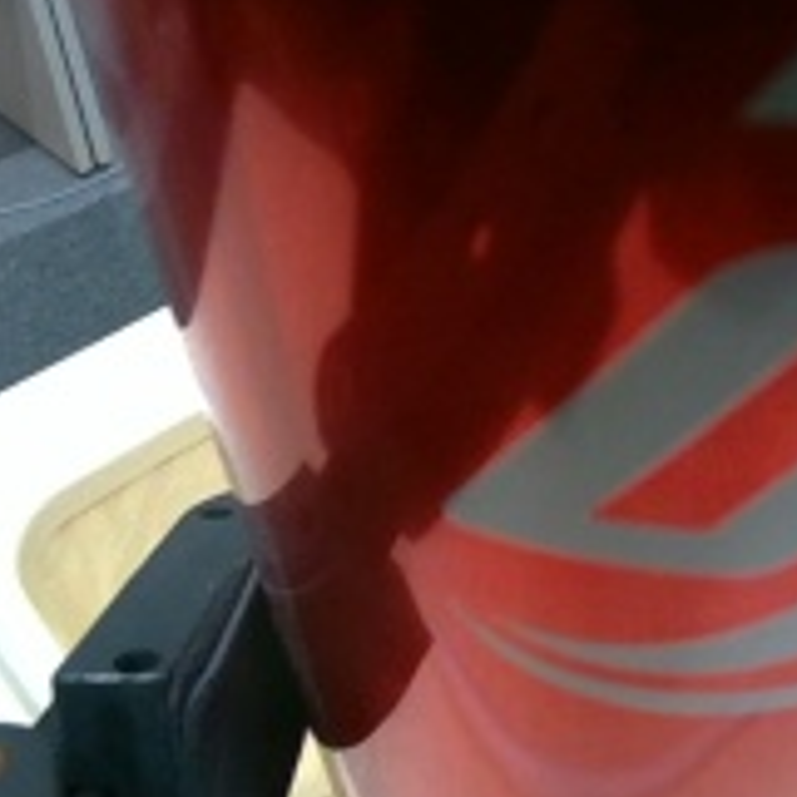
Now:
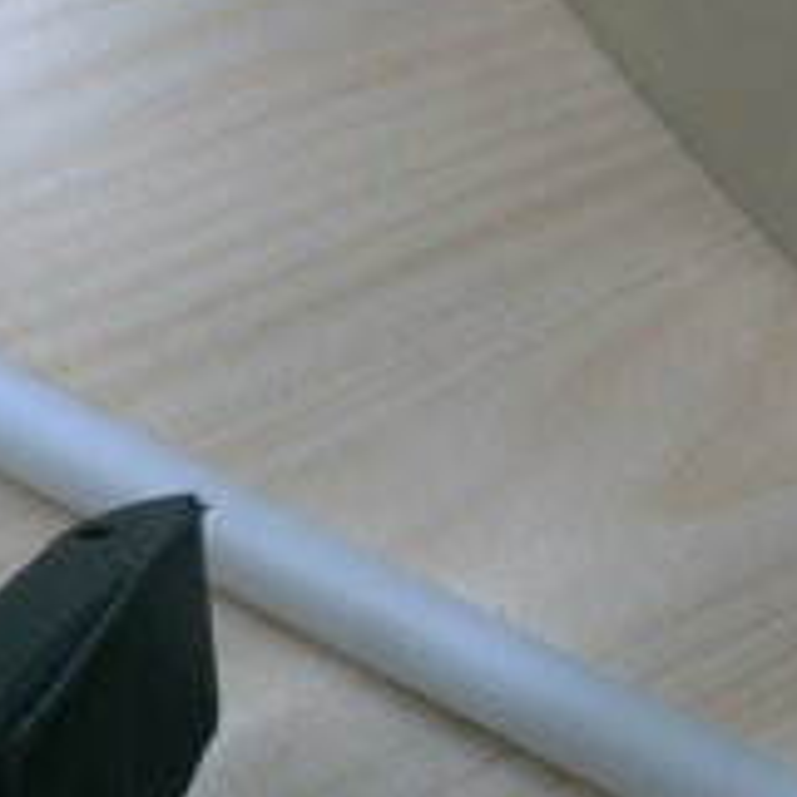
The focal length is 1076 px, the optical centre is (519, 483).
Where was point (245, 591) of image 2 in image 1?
out of view
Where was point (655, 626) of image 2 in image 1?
out of view
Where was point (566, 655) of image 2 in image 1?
out of view
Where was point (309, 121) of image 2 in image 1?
out of view
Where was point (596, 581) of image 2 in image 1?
out of view
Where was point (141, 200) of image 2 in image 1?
out of view
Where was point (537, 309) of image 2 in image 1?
out of view
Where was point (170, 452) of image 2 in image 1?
out of view
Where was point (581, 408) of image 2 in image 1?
out of view
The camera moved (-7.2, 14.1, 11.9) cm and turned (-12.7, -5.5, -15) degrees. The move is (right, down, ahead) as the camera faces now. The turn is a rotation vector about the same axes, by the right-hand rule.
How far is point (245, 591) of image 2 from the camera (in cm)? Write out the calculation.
Same point in image 1: out of view, so can't triangulate
Depth by eye ≈ 13.1 cm
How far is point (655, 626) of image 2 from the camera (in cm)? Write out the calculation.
Same point in image 1: out of view, so can't triangulate
Depth by eye ≈ 13.6 cm
